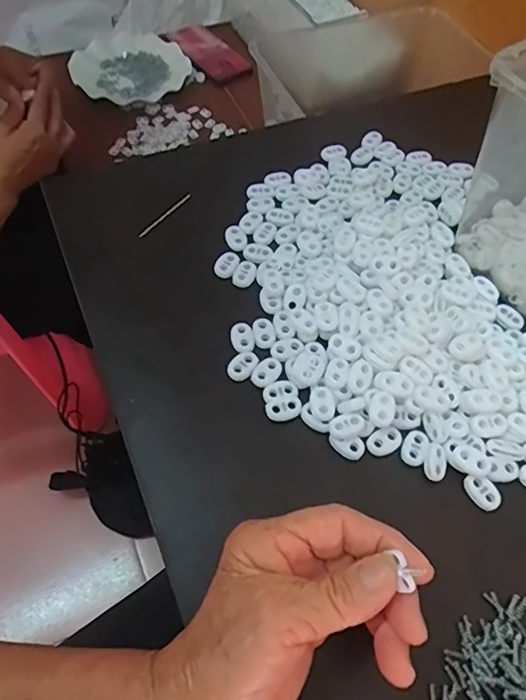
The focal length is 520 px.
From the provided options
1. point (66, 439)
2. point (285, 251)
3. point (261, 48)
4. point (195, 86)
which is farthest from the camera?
point (66, 439)

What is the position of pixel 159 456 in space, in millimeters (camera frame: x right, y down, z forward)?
(-64, 66, 318)

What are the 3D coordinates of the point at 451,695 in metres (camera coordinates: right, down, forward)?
(0.093, 0.170, 0.254)

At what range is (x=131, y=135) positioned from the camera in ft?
2.61

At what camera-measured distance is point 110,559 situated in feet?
3.42

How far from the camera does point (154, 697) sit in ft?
0.69

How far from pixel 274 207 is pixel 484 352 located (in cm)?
19.6

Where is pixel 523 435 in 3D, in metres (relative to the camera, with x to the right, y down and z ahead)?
(0.161, 0.053, 0.318)

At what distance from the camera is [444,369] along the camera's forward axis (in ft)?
1.09

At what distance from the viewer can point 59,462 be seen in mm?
1176

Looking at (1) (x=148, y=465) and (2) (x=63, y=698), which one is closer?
(2) (x=63, y=698)

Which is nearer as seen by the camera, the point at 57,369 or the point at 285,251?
the point at 285,251

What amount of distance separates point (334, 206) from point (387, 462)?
0.21m

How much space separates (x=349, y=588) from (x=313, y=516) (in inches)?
1.31

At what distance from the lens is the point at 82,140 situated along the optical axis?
70.3 cm

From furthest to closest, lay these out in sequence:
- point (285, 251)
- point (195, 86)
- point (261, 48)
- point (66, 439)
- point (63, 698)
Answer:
point (66, 439)
point (195, 86)
point (261, 48)
point (285, 251)
point (63, 698)

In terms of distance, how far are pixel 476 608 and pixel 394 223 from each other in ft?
0.86

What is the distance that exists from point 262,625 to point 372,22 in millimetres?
806

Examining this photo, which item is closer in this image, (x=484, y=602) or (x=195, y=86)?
(x=484, y=602)

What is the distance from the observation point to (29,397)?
3.593ft

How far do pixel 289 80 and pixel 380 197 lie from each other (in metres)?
0.44

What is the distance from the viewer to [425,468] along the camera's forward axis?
0.31 meters

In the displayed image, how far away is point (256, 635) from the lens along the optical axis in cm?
20.4
